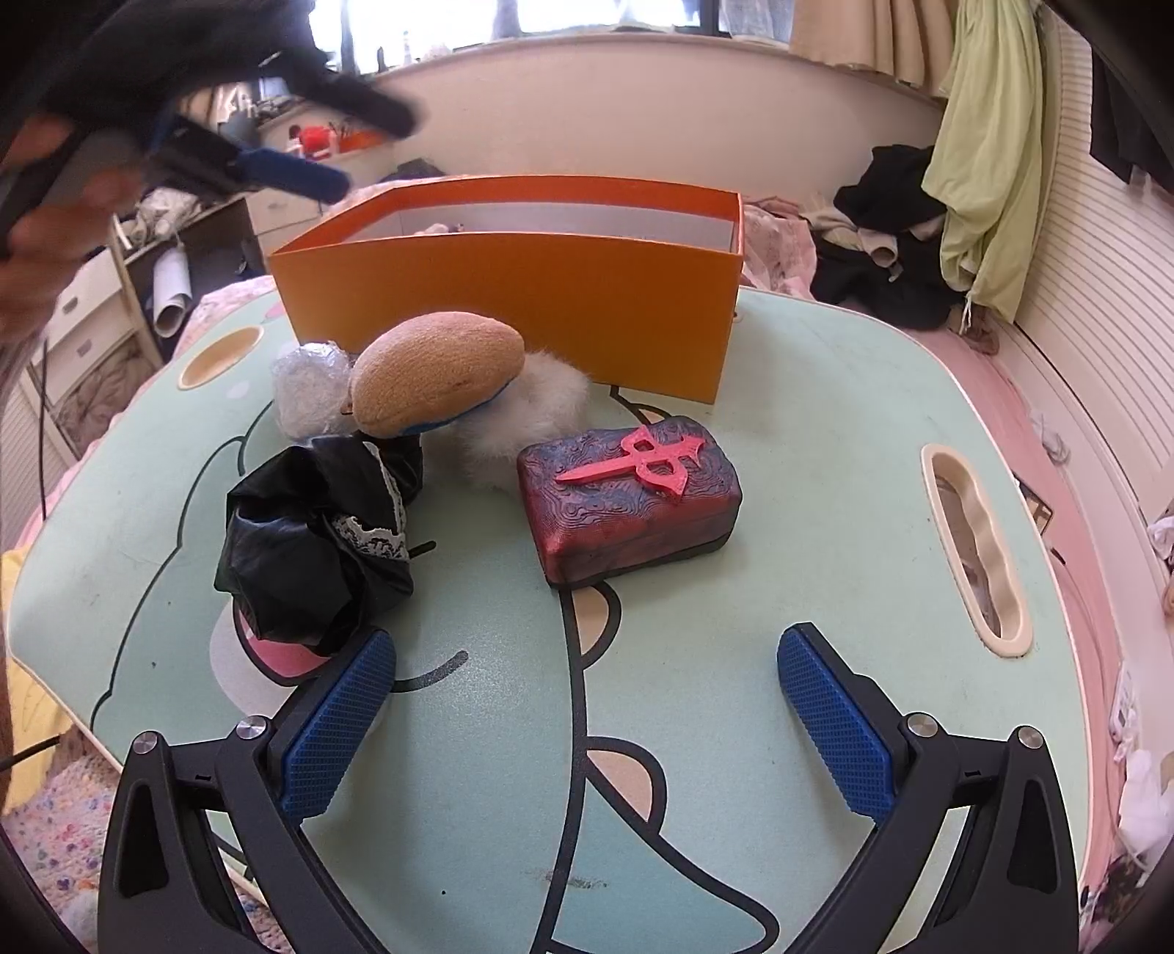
(1) Looking from the bottom of the picture upward, is the red patterned block at pixel (x=613, y=514) seen later than the tan plush toy?
[A] no
[B] yes
Solution: [A] no
(2) If the image were flipped so that left becomes right, which side of the pink symbol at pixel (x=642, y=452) would the tan plush toy be on, right or left?
[A] right
[B] left
Solution: [A] right
